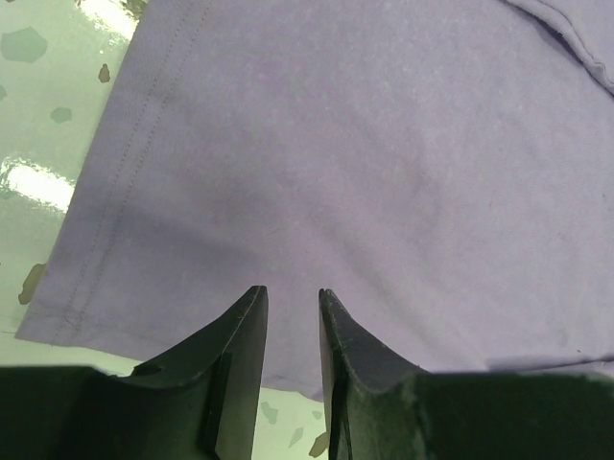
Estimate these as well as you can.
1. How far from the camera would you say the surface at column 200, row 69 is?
Roughly 16.0 cm.
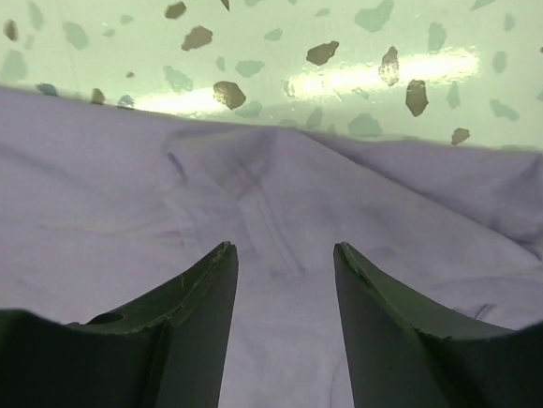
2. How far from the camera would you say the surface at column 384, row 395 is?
Roughly 7.5 cm.
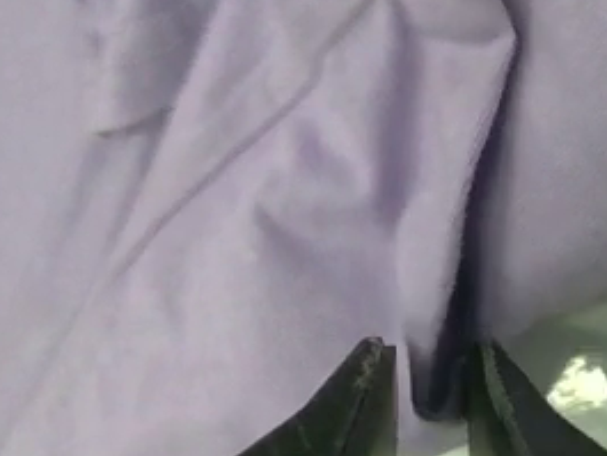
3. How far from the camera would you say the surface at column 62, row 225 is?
Roughly 24.5 cm.
